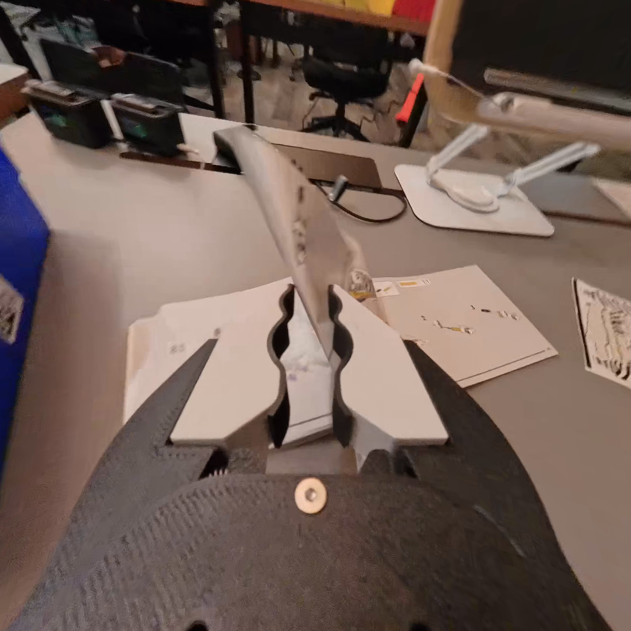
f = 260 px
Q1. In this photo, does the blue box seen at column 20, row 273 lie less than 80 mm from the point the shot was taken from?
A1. no

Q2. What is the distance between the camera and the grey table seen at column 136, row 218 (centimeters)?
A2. 29.1 cm

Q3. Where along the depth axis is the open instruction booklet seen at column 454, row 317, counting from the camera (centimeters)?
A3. 27.1 cm

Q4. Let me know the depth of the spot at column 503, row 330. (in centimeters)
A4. 27.1 cm

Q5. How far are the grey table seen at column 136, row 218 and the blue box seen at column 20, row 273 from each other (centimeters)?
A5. 11.9 cm

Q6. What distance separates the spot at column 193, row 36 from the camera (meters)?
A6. 1.298 m

